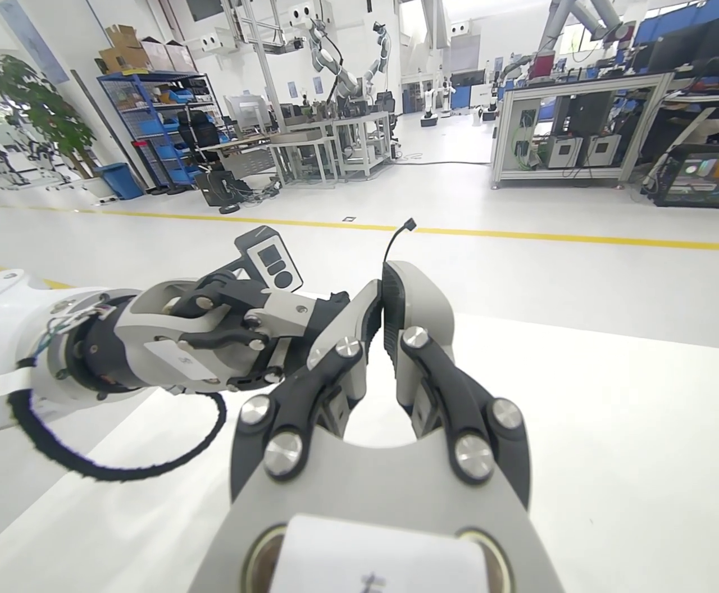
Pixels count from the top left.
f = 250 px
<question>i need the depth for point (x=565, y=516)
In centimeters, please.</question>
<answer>About 24.4 cm.</answer>
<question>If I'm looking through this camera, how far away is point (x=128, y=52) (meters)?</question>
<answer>Somewhere near 3.338 m.</answer>
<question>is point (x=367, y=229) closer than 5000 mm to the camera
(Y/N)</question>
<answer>Y</answer>
